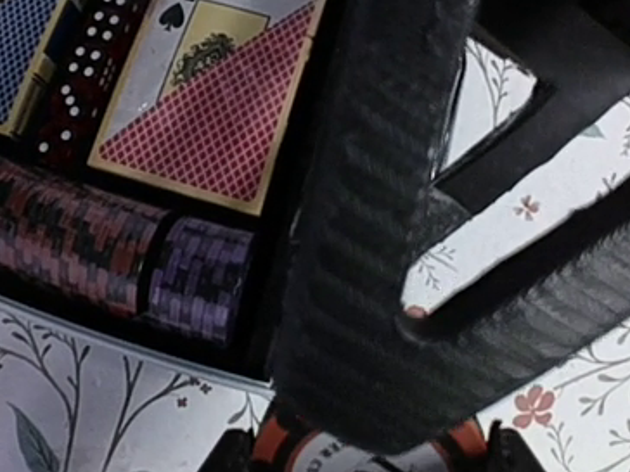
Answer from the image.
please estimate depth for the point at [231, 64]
202 mm.
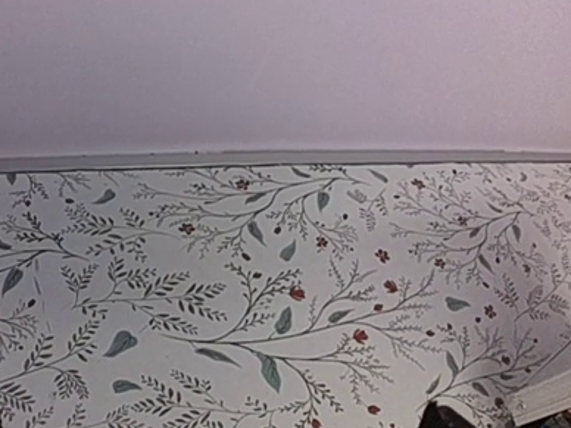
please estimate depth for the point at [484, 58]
610 mm.
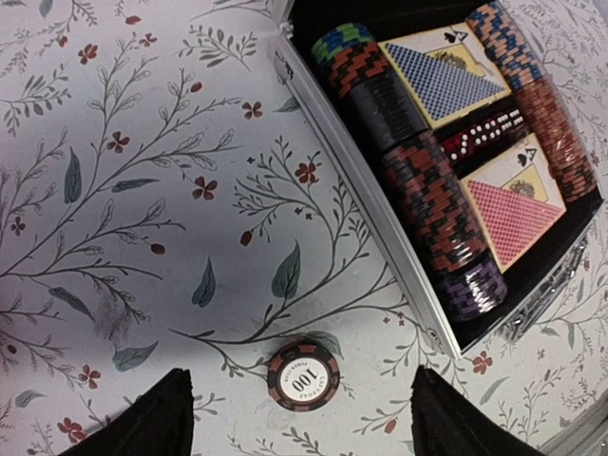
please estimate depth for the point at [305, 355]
162 mm.
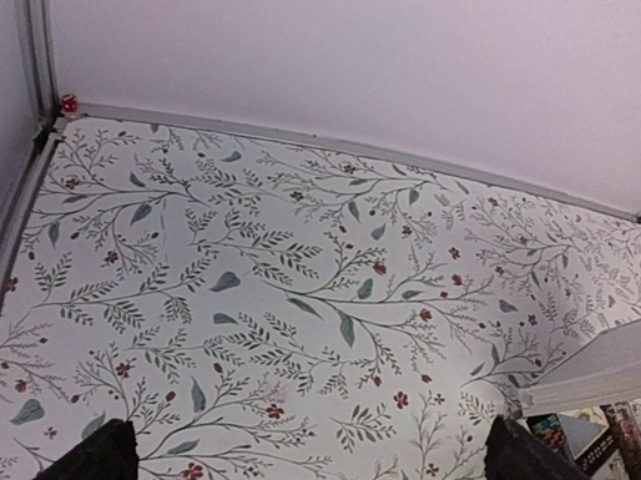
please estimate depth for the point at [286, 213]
479 mm.
